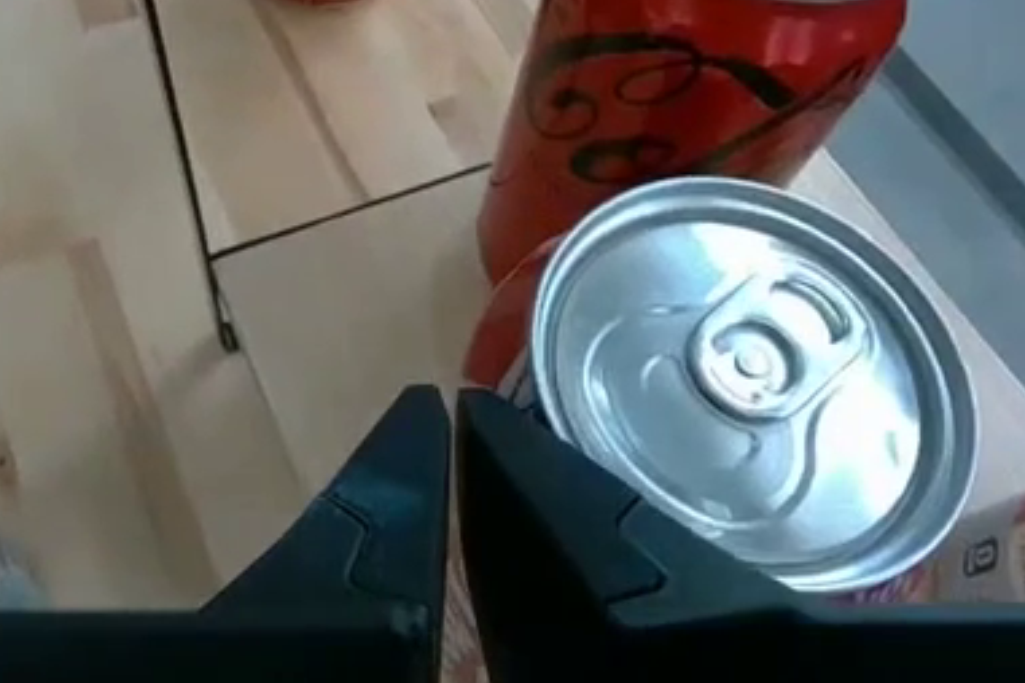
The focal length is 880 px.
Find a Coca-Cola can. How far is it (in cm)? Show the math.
Pixel: (716, 340)
Edge pixels: (562, 239), (961, 504)
Span in the image = √((961 − 562)² + (504 − 239)²) = 479 px
True span ≈ 5.5 cm
Depth = focal length × true span / span in the image = 880 × 5.5 / 479 = 10.1 cm
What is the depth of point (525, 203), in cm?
20.9
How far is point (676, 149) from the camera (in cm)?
16.5
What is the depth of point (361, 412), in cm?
22.9
